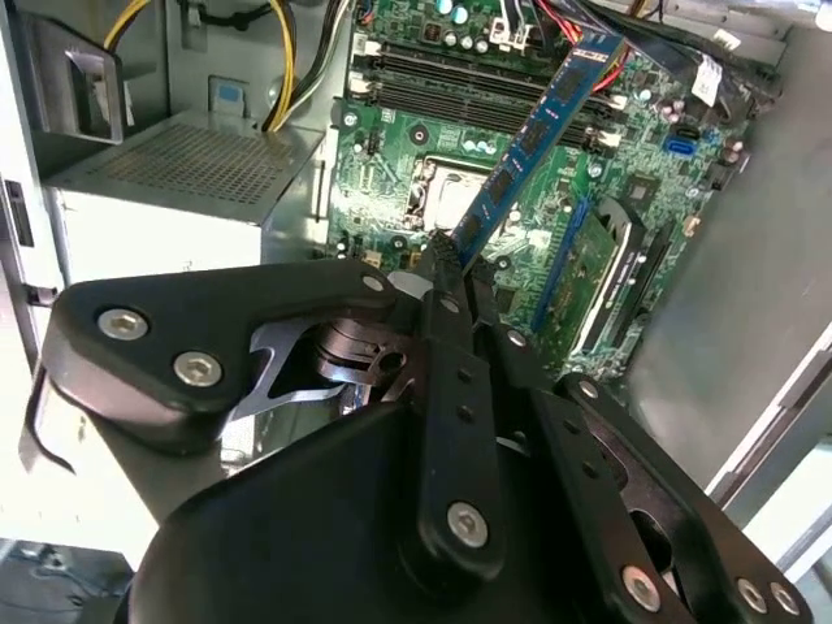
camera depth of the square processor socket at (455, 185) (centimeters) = 32.8
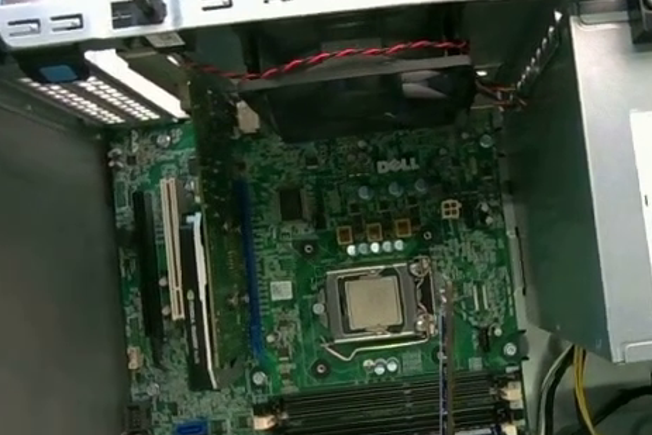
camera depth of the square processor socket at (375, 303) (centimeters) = 34.4
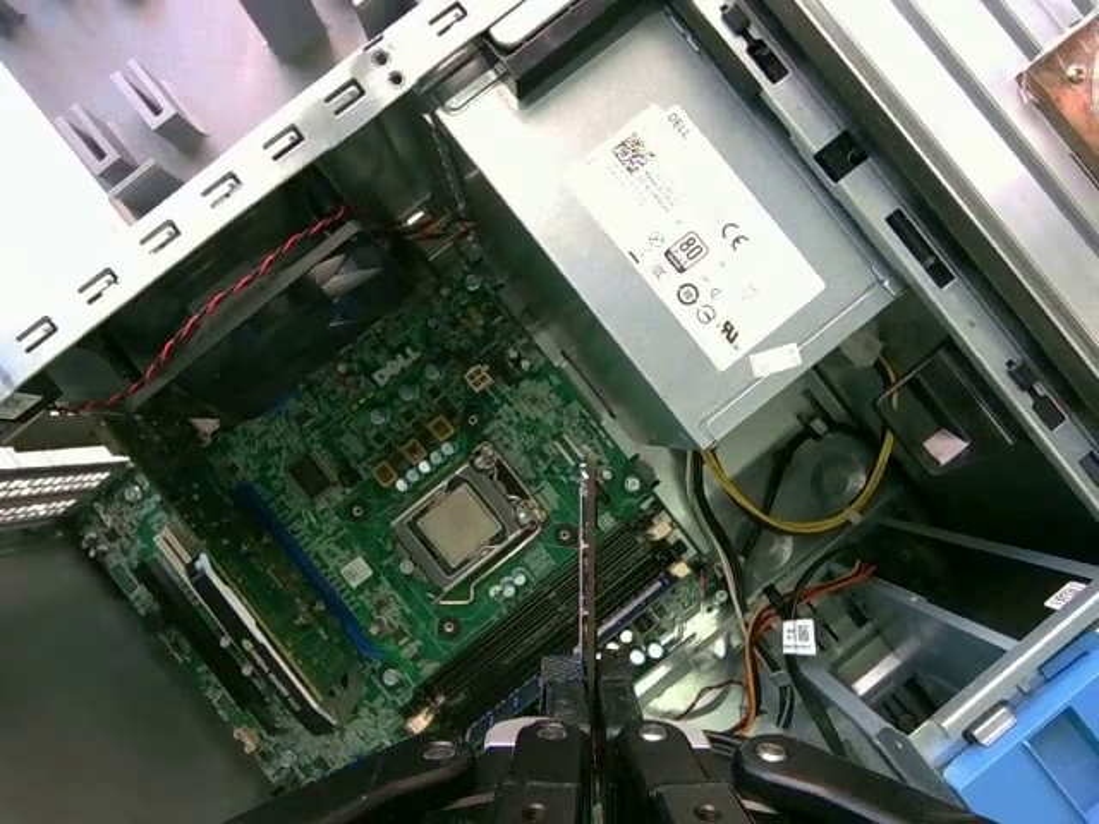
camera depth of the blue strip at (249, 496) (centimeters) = 33.9
